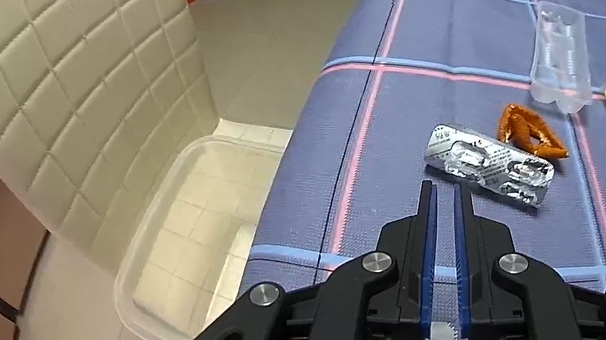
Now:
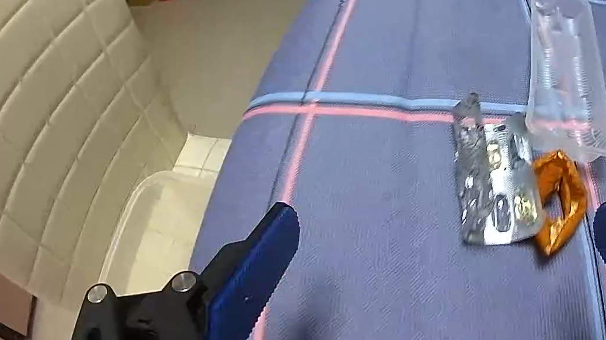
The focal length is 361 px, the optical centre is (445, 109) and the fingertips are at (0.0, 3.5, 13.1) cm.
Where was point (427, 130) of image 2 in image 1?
[464, 87]
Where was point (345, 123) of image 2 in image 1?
[406, 78]
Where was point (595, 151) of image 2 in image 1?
[582, 105]
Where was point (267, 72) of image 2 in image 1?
[339, 45]
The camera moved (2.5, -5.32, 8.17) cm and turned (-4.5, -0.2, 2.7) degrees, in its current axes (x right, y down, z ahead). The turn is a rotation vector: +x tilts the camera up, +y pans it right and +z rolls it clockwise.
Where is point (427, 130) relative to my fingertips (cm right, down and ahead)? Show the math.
Match in image 1: (464, 87)
Lens distortion: small
Corrected for the turn = (464, 87) rotated by (4.5, 0.2, -2.7) degrees = (464, 57)
Shift in y = 57 - 130 = -73 px
Pixels from centre = 57 - 109 = -52 px
Depth = (focal length * move down - pixels from centre * move ahead) / shift = (361 * (-5.32) - (-52) * 8.17) / (-73) = (-1920.52 - (-424.84)) / (-73) = -1495.68 / (-73) = 20.5 cm
Right of the camera = (x - centre x) * depth / focal length = (427 - 445) * 20.5 / 361 = -1.0 cm
Down from the camera = (y - centre y) * depth / focal length = (130 - 109) * 20.5 / 361 = 1.2 cm
From the fingertips = (right, down, depth) - fingertips = (-1.0, 1.2, 20.5) - (0.0, 3.5, 13.1) = (-1.0, -2.3, 7.4) cm
Would closing now pinch that exact spot? no
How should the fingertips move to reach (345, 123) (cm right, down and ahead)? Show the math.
Match in image 1: (406, 78)
Lens distortion: small
Corrected for the turn = (406, 78) rotated by (4.5, 0.2, -2.7) degrees = (405, 51)
Shift in y = 51 - 123 = -72 px
Pixels from centre = 51 - 109 = -58 px
Depth = (focal length * move down - pixels from centre * move ahead) / shift = (361 * (-5.32) - (-58) * 8.17) / (-72) = (-1920.52 - (-473.86)) / (-72) = -1446.66 / (-72) = 20.1 cm
Right of the camera = (x - centre x) * depth / focal length = (345 - 445) * 20.1 / 361 = -5.6 cm
Down from the camera = (y - centre y) * depth / focal length = (123 - 109) * 20.1 / 361 = 0.8 cm
From the fingertips = (right, down, depth) - fingertips = (-5.6, 0.8, 20.1) - (0.0, 3.5, 13.1) = (-5.6, -2.7, 7.0) cm
Would closing now pinch that exact spot? no
